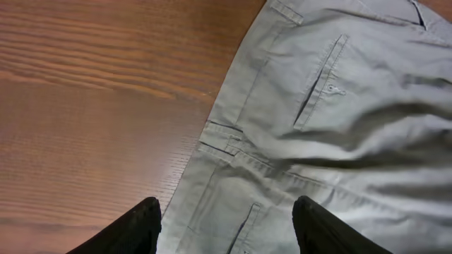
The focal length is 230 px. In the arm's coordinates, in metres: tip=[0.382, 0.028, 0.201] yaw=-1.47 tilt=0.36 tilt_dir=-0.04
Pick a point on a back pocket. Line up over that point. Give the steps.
Back pocket: at (318, 92)
Where the gripper would land: (218, 137)
Gap right in the picture ≈ 0.132 m
Gap up in the picture ≈ 0.061 m
Picture right, in the arm's axes = (cos(yaw), sin(yaw)) = (cos(-1.47), sin(-1.47)) = (0.101, -0.995)
Picture up, in the arm's axes = (-sin(yaw), cos(yaw)) = (0.995, 0.101)
Move = gap right × picture right + gap up × picture up = 0.132 × (0.101, -0.995) + 0.061 × (0.995, 0.101) = (0.074, -0.125) m
Goal = tip + move = (0.382, 0.028) + (0.074, -0.125) = (0.456, -0.097) m
Length of the move = √(0.074² + (-0.125)²) = 0.145 m
Lined up before the move (within 0.02 m)? 0.145 ≥ 0.02, so no
